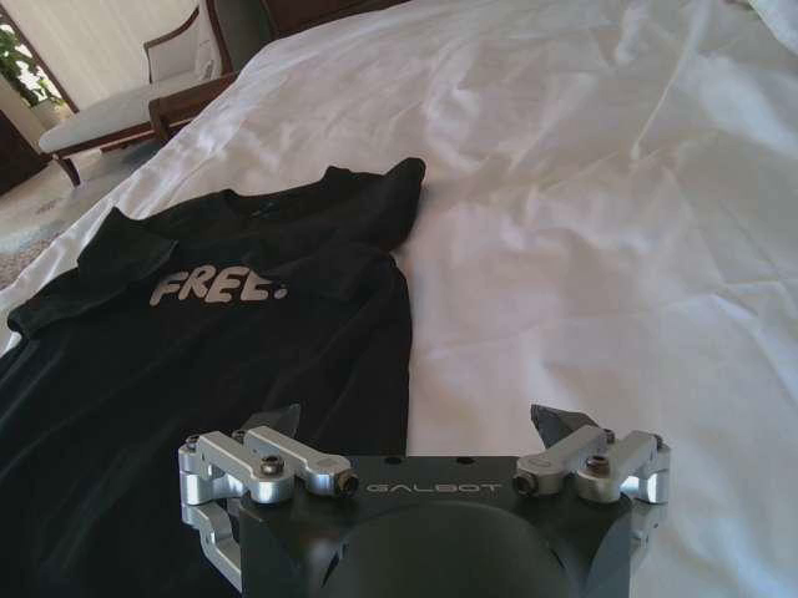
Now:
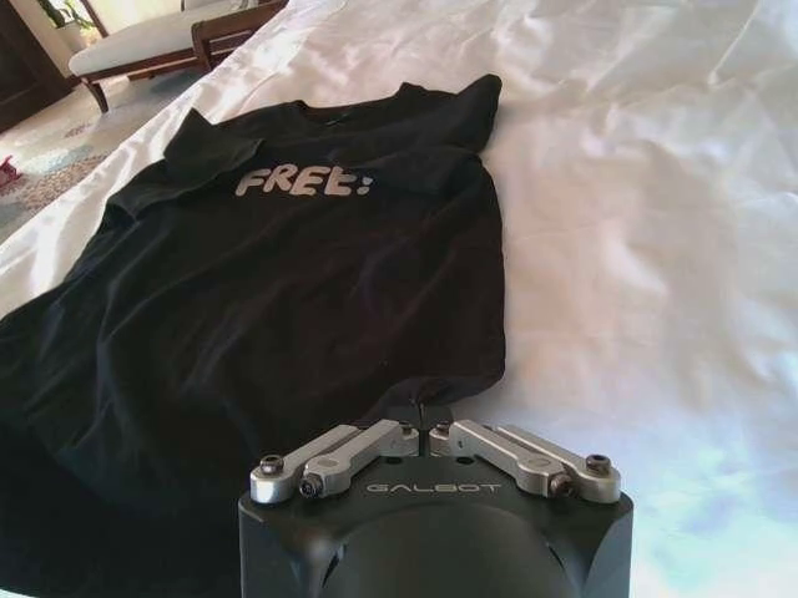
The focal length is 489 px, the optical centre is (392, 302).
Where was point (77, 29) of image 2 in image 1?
[51, 106]
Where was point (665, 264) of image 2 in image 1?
[585, 388]
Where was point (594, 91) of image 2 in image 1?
[519, 168]
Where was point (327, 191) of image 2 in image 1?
[243, 296]
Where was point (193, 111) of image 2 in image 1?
[115, 209]
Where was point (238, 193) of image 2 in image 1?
[152, 303]
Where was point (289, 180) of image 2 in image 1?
[206, 284]
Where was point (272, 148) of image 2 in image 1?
[187, 251]
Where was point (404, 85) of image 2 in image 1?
[330, 169]
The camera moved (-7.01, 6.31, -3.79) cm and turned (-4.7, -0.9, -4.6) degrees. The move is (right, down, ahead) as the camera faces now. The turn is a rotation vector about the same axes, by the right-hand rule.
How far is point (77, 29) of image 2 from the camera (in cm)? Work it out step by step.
In image 1: (51, 106)
Lens distortion: small
With the camera's turn undone = (51, 106) rotated by (4.7, 0.9, 4.6) degrees = (68, 33)
Disparity in x = 68 - 77 = -9 px, too small to triangulate
Estimated depth ≈ 466.8 cm
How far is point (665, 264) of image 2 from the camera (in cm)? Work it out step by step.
In image 1: (585, 388)
Lens distortion: small
With the camera's turn undone = (585, 388) rotated by (4.7, 0.9, 4.6) degrees = (586, 363)
Disparity in y = 363 - 264 = 99 px
Pixels from centre = 363 - 302 = 61 px
Depth = (focal length × move down - pixels from centre × move ahead) / disparity = (489 × 6.31 - 61 × (-3.79)) / 99 = (3085.59 - (-231.19)) / 99 = 3316.78 / 99 = 33.5 cm
